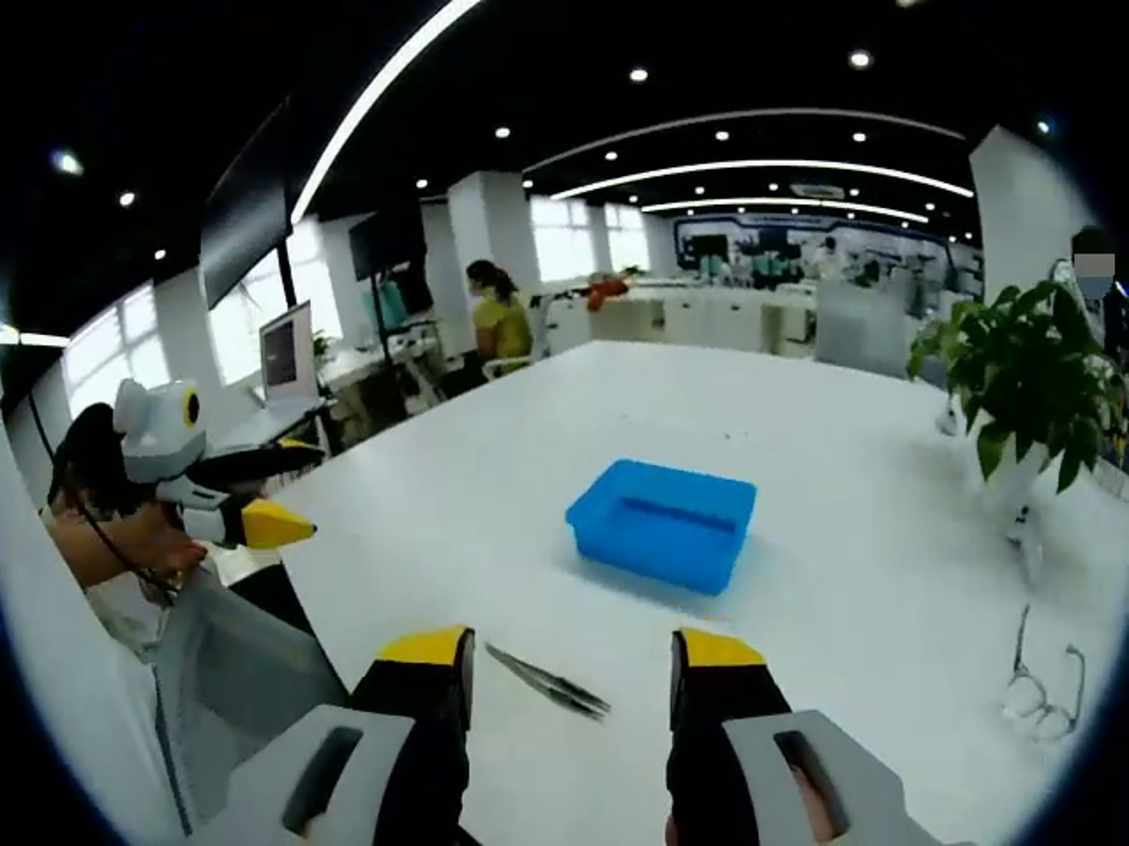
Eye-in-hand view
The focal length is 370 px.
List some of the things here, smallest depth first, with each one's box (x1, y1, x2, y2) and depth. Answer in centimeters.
1. metal tweezers: [485, 643, 610, 721], 24.0 cm
2. blue plastic tray: [566, 458, 757, 596], 38.4 cm
3. laptop: [217, 301, 325, 446], 71.5 cm
4. gray mesh chair: [815, 284, 908, 379], 118.3 cm
5. black monitor: [349, 196, 427, 280], 146.6 cm
6. green potted plant: [312, 331, 332, 367], 252.3 cm
7. black monitor: [759, 226, 789, 252], 413.9 cm
8. black monitor: [690, 234, 729, 261], 472.7 cm

